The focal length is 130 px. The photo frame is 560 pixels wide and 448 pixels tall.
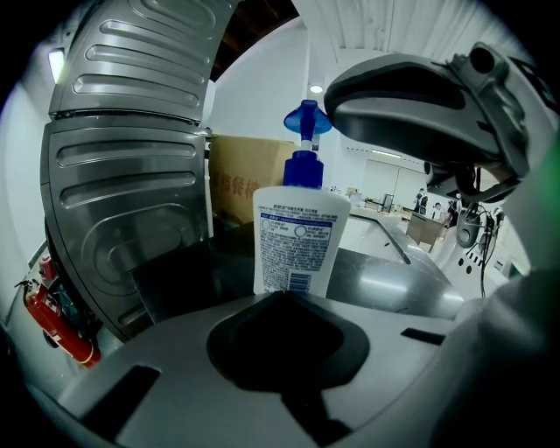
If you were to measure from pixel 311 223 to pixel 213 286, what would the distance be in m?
0.146

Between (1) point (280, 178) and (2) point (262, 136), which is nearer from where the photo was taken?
(1) point (280, 178)

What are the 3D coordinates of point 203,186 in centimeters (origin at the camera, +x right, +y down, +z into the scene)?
(-30.1, -14.9, 45.0)

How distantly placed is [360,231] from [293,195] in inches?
18.46

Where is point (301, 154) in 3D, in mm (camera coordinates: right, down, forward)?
(14, -54, 93)

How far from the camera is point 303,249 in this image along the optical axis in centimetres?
9.4

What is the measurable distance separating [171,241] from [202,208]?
0.172 metres

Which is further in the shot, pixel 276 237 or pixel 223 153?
pixel 223 153

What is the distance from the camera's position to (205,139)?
39.3 cm

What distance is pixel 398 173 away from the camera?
4198 mm

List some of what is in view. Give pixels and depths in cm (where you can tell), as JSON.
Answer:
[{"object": "dark counter", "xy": [192, 275], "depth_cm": 15.9}, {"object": "ribbed steel panel", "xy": [122, 174]}, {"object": "white bottle", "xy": [293, 241], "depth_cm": 9.4}]

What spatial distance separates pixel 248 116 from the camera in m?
1.064

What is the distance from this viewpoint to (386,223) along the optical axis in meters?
0.533

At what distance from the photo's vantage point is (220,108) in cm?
114.8

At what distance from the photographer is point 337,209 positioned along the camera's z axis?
88 mm

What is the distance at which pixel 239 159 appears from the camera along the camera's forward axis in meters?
0.564

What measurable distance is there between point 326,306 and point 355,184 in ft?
19.667

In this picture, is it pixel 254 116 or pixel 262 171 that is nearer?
pixel 262 171
